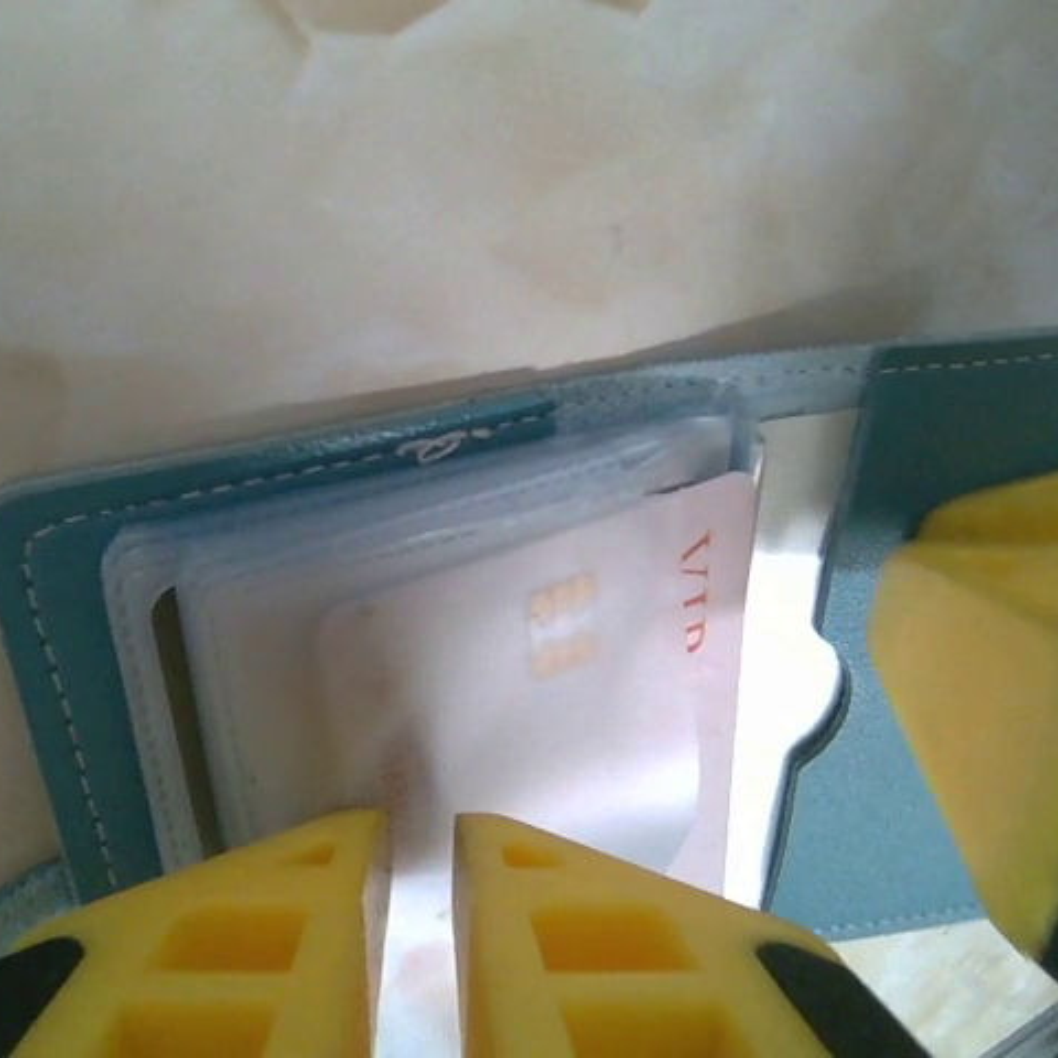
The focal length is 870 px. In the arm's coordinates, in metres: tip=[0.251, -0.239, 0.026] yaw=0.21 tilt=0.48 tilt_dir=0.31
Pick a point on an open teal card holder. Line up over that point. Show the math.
Open teal card holder: pixel (51, 596)
Going straight down, the gripper lands at: (413, 846)
Error right in the picture ≈ -0.031 m
Error up in the picture ≈ 0.032 m
Picture right, in the arm's axes = (cos(yaw), sin(yaw)) = (cos(0.21), sin(0.21)) = (0.978, 0.208)
Picture up, in the arm's axes = (-sin(yaw), cos(yaw)) = (-0.208, 0.978)
Move = error right × picture right + error up × picture up = -0.031 × (0.978, 0.208) + 0.032 × (-0.208, 0.978) = (-0.037, 0.025) m
New position = tip + move = (0.251, -0.239) + (-0.037, 0.025) = (0.214, -0.214) m
Length of the move = √((-0.037)² + 0.025²) = 0.045 m
Lined up to begin with (within 0.02 m)? 0.045 ≥ 0.02, so no
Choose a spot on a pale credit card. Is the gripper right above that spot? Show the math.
Pale credit card: pixel (602, 728)
Going straight down, the gripper lands at: (413, 846)
Error right in the picture ≈ 0.023 m
Error up in the picture ≈ 0.008 m
Picture right, in the arm's axes = (cos(yaw), sin(yaw)) = (cos(0.21), sin(0.21)) = (0.978, 0.208)
Picture up, in the arm's axes = (-sin(yaw), cos(yaw)) = (-0.208, 0.978)
Move = error right × picture right + error up × picture up = 0.023 × (0.978, 0.208) + 0.008 × (-0.208, 0.978) = (0.021, 0.013) m
New position = tip + move = (0.251, -0.239) + (0.021, 0.013) = (0.272, -0.226) m
Length of the move = √(0.021² + 0.013²) = 0.025 m
Lined up (within 0.02 m)? 0.025 ≥ 0.02, so no
